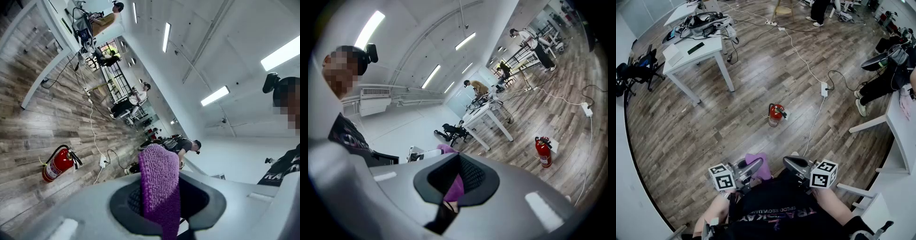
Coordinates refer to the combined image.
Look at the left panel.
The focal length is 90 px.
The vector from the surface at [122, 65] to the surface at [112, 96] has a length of 3.37 m.
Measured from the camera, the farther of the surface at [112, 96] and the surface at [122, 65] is the surface at [122, 65].
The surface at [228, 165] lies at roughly 1.28 m from the camera.
